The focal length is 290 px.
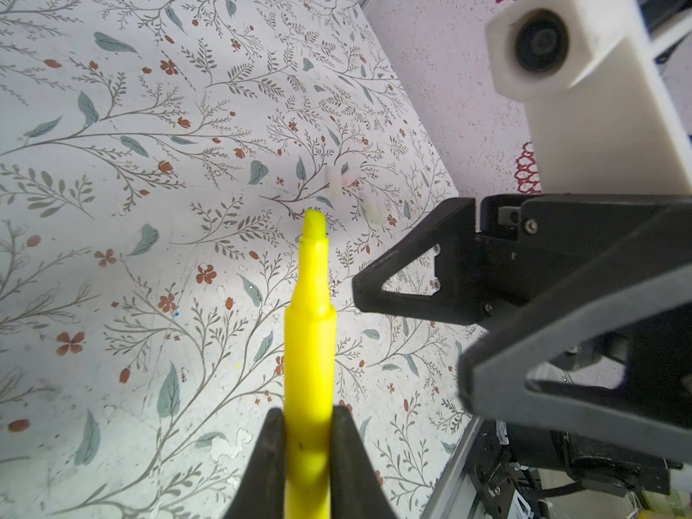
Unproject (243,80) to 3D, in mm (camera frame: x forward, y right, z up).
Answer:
(326, -121, 197)

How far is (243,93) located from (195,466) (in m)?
0.335

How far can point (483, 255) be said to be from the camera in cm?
17.2

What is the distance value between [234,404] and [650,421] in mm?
213

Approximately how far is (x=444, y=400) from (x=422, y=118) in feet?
1.826

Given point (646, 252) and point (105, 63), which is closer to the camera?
point (646, 252)

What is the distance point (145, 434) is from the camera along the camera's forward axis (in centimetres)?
16.9

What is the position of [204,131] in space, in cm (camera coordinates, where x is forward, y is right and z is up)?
(26.9, -13.9, 11.7)

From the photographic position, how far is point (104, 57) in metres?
0.225

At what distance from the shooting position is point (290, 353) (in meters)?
0.080

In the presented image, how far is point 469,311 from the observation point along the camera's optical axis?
0.174 meters

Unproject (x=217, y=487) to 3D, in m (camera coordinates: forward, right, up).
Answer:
(0.186, -0.086, -0.142)

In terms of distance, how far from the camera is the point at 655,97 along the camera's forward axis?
10.3 cm

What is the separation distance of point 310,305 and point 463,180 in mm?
664

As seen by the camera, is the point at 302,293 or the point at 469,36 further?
the point at 469,36

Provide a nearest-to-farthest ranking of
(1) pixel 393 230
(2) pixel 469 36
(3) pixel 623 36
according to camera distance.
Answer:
(3) pixel 623 36 < (1) pixel 393 230 < (2) pixel 469 36

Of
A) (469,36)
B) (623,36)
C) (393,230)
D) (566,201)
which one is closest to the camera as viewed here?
(623,36)

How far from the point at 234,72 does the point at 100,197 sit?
21.1 centimetres

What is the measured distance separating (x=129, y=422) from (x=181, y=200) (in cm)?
15.6

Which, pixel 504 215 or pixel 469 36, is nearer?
pixel 504 215

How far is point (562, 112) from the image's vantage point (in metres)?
0.120

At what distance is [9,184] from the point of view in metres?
0.159

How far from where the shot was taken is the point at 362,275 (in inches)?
5.63
